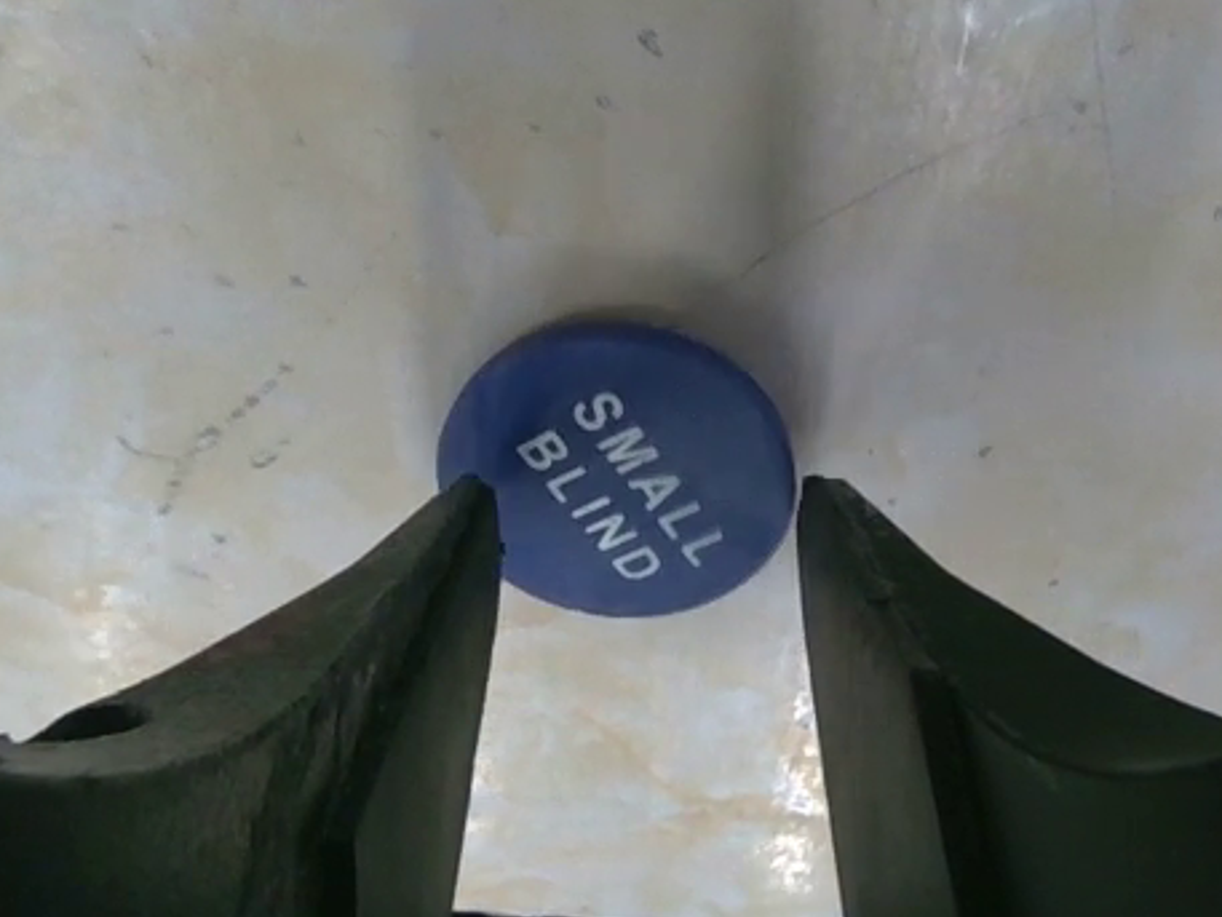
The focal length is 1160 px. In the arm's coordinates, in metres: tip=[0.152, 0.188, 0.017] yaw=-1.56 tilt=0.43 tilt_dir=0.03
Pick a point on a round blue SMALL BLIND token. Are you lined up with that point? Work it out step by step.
Round blue SMALL BLIND token: pixel (616, 434)
Where the gripper would land: (654, 495)
Gap right in the image ≈ -0.005 m
Gap up in the image ≈ 0.010 m
Image right, in the arm's axes = (cos(yaw), sin(yaw)) = (cos(-1.56), sin(-1.56)) = (0.011, -1.000)
Image up, in the arm's axes = (-sin(yaw), cos(yaw)) = (1.000, 0.011)
Move = gap right × image right + gap up × image up = -0.005 × (0.011, -1.000) + 0.010 × (1.000, 0.011) = (0.010, 0.005) m
New position = tip + move = (0.152, 0.188) + (0.010, 0.005) = (0.162, 0.193) m
Distance to move = √(0.010² + 0.005²) = 0.011 m
Lined up (within 0.02 m)? 0.011 < 0.02, so yes
